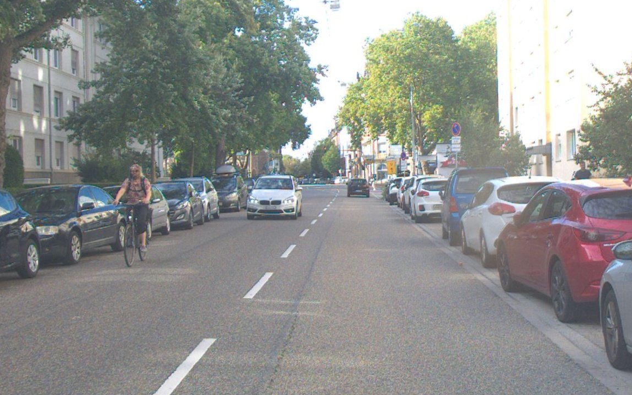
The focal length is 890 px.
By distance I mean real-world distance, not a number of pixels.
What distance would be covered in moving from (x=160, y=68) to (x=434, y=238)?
77.3 ft

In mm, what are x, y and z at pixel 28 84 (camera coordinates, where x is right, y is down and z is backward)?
(-16274, -6133, -51990)

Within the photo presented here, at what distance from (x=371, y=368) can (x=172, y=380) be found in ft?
5.21

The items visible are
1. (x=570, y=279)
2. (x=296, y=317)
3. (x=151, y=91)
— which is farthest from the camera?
(x=151, y=91)

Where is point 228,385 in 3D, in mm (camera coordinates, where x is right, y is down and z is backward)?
(-650, 1353, -6813)

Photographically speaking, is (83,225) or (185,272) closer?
(185,272)

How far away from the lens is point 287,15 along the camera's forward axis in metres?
67.3

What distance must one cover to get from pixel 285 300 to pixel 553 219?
350 cm

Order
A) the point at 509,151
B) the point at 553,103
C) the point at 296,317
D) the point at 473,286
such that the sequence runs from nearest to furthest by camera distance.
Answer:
the point at 296,317 → the point at 473,286 → the point at 553,103 → the point at 509,151

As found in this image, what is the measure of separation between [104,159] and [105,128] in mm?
10057

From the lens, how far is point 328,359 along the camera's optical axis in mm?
7703

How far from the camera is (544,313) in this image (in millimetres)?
9885

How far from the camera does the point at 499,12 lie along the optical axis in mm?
74957

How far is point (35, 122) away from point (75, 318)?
149 ft

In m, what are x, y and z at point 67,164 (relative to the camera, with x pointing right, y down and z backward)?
(-15.86, -2.05, -58.59)

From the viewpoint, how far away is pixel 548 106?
5045cm

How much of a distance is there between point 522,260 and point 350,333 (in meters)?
3.32

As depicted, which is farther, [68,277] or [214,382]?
[68,277]

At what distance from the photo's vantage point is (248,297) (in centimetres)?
1169

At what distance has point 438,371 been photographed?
7225mm

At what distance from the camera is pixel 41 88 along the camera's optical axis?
54.2 metres

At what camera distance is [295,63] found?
67.9 meters

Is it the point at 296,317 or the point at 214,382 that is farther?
the point at 296,317
